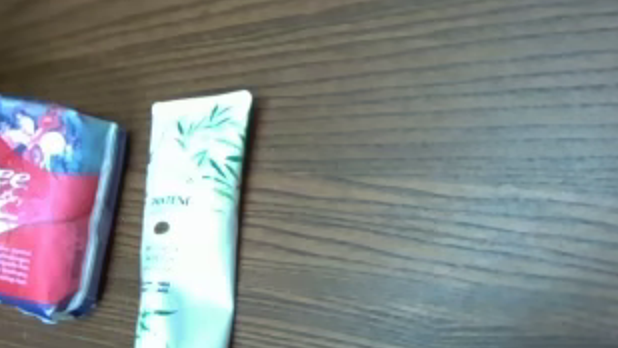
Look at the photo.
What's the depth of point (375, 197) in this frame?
14.4 inches from the camera.
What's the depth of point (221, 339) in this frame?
14.6 inches from the camera.
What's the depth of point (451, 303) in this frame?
13.6 inches from the camera.
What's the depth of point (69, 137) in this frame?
14.7 inches from the camera.
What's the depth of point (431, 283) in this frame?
13.8 inches from the camera.
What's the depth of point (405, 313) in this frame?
13.8 inches from the camera.
